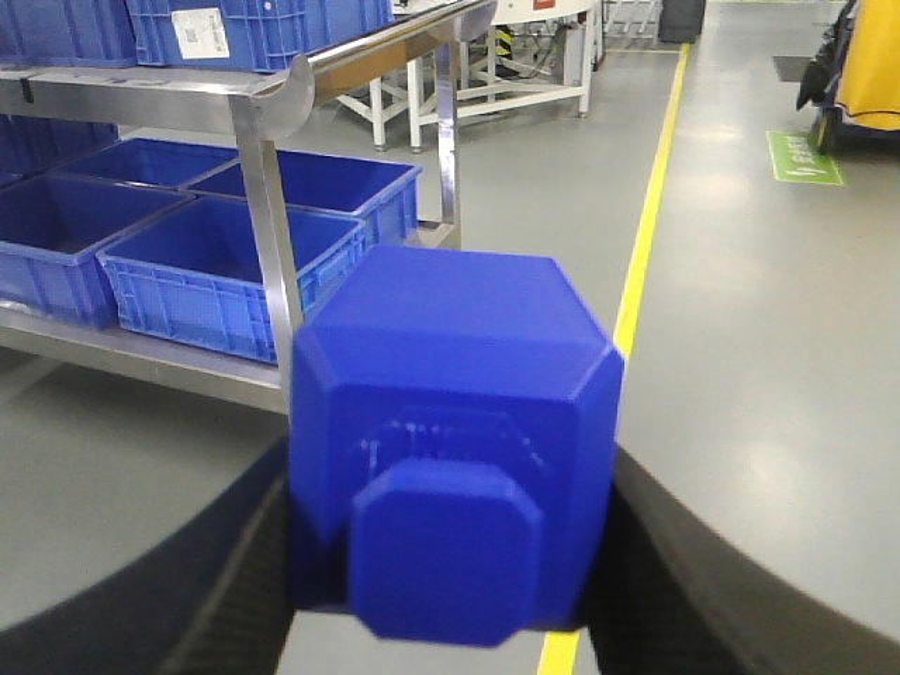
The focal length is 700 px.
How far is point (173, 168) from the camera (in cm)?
189.1
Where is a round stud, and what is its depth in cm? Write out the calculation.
Pixel: (450, 421)
Endpoints: (291, 433), (614, 459)
Apparent size = sqrt((614 - 291)**2 + (459 - 433)**2) = 324 px
Real size ~ 4.5 cm
Depth = focal length * real size / apparent size = 700 * 4.5 / 324 = 9.7 cm
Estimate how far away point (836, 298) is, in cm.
219.1
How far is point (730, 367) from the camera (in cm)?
189.0
